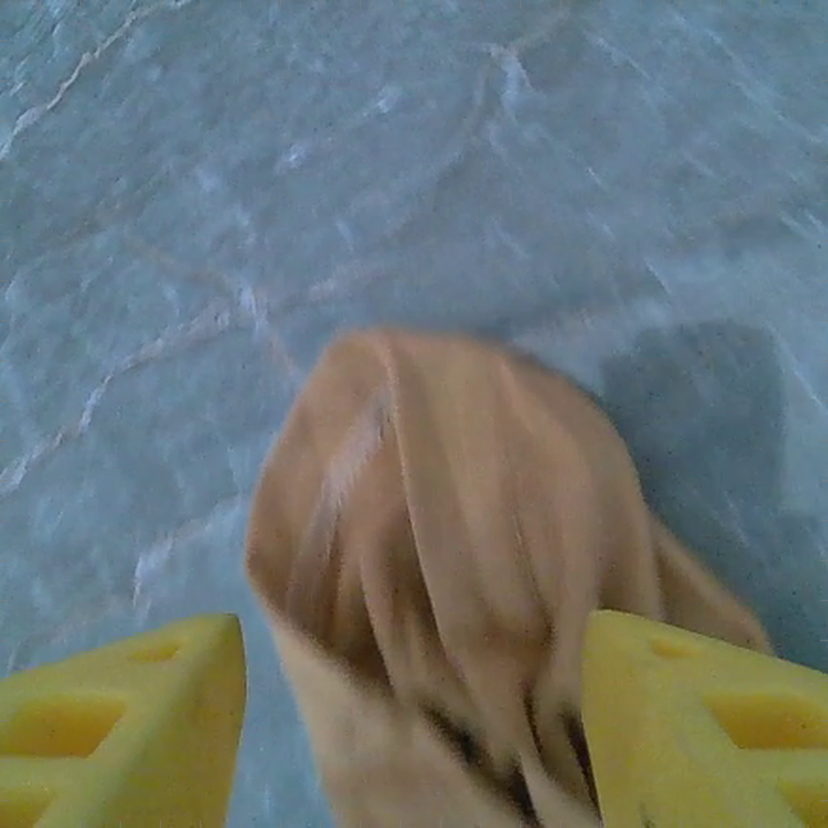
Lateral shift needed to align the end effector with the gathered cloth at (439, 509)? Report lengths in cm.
right: 0.5 cm
